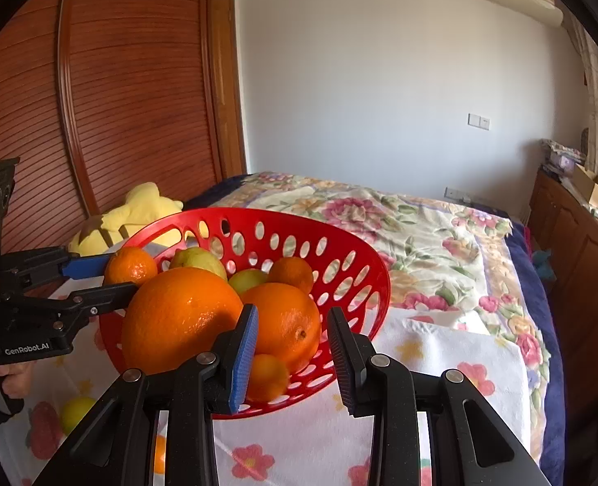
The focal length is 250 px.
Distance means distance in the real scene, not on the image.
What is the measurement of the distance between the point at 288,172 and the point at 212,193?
119.5 centimetres

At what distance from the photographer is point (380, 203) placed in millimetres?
1074

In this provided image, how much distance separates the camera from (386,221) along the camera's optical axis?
3.194 ft

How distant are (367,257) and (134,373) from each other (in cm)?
18.7

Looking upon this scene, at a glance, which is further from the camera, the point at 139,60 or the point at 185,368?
the point at 139,60

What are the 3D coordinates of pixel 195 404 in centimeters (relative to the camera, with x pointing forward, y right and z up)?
(5.4, -2.8, -4.4)

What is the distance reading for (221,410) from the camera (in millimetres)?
62

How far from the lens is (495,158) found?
1.353m

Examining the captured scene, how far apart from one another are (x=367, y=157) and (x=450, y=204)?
94.5 cm

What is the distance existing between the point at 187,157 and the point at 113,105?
1.461ft

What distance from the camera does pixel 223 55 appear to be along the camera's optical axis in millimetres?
1561

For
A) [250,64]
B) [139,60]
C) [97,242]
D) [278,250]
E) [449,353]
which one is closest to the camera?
[449,353]

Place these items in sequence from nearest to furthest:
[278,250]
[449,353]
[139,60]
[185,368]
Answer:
1. [185,368]
2. [449,353]
3. [278,250]
4. [139,60]

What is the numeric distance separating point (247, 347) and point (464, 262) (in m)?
0.883

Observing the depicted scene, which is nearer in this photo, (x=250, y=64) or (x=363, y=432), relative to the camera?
(x=363, y=432)

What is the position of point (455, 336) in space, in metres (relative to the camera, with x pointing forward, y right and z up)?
(0.227, 0.176, -0.104)

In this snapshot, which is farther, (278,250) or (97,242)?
(97,242)

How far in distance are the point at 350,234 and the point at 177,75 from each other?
3.488 feet

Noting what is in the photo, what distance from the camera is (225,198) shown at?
1101mm

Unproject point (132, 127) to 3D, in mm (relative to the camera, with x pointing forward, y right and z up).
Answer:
(709, -610, 432)

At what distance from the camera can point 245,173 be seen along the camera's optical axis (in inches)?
88.68

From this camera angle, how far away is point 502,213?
144.8 centimetres

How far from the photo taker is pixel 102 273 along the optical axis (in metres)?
0.163
